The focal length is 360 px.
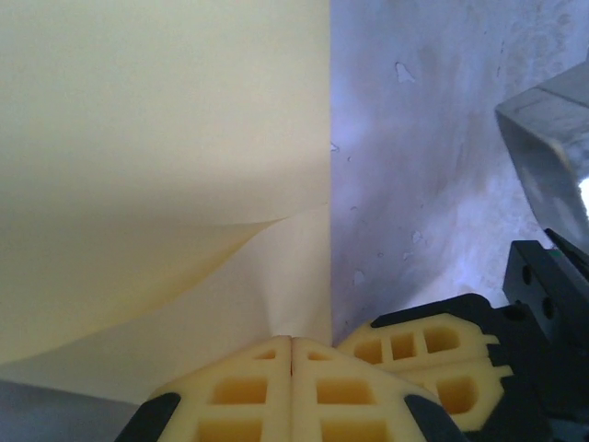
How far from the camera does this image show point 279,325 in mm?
109

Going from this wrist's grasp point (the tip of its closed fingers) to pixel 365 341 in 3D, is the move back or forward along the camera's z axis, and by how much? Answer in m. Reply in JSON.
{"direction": "forward", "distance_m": 0.030}

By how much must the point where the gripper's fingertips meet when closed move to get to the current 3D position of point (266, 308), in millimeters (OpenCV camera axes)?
(-7, -10, 10)

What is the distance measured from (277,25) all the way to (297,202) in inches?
1.84

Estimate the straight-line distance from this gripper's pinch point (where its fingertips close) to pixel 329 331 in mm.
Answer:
40

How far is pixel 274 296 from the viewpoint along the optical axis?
4.15 inches

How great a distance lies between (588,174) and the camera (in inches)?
2.65

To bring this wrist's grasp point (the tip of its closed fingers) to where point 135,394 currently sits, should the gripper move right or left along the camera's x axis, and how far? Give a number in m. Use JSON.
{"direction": "left", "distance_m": 0.033}

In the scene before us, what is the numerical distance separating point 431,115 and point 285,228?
97 millimetres

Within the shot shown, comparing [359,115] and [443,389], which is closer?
[443,389]

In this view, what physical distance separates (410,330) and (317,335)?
0.102ft

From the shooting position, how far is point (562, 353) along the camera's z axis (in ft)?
0.30

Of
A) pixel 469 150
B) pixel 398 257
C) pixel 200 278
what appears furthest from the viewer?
pixel 469 150

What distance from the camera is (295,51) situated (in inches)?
3.76

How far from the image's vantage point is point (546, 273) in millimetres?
115

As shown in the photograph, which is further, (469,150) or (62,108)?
(469,150)

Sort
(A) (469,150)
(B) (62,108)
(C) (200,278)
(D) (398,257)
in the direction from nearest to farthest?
(B) (62,108), (C) (200,278), (D) (398,257), (A) (469,150)

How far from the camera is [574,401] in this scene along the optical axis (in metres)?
0.08

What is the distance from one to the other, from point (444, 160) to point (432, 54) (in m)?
0.05

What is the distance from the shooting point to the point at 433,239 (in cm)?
18.5

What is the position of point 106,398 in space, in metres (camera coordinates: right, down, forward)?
(-0.037, 0.036, 0.073)

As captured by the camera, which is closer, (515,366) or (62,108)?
(62,108)

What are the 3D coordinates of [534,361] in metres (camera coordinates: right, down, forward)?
(0.063, 0.035, 0.092)

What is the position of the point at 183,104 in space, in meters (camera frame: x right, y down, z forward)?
(-0.022, -0.025, 0.076)

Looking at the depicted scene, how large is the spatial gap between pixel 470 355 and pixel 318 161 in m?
0.07

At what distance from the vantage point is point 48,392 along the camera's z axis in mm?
66

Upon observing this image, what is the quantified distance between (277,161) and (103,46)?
0.05 meters
